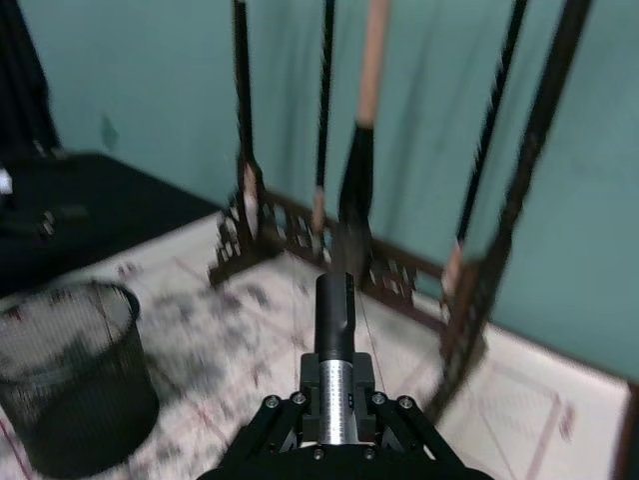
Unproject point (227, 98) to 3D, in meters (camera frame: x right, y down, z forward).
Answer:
(-0.123, -0.188, 0.515)

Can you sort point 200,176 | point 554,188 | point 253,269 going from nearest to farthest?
point 554,188 < point 253,269 < point 200,176

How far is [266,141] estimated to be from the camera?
515mm

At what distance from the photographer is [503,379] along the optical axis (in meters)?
0.282

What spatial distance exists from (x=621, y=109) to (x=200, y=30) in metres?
0.450

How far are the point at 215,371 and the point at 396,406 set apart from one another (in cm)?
18.3

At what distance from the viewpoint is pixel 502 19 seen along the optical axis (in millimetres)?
299

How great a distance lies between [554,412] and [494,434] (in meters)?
0.049

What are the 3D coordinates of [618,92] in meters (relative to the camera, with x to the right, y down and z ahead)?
(0.211, -0.105, 0.275)

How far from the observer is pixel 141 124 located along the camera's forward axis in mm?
630

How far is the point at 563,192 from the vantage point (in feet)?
1.053

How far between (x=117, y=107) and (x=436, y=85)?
537mm

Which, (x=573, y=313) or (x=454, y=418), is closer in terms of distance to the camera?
(x=454, y=418)

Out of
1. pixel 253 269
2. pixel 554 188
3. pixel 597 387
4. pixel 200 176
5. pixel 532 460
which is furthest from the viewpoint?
pixel 200 176

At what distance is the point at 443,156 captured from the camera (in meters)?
0.371

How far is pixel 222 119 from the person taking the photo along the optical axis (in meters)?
0.535

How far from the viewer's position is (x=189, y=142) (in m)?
0.588

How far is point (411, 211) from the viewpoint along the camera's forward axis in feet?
1.356

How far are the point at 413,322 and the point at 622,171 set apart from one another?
19.4cm

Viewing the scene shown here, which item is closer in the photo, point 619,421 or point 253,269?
point 619,421

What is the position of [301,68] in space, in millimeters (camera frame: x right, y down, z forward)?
(-22, -196, 443)

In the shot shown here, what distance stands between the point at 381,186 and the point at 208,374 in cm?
25.5
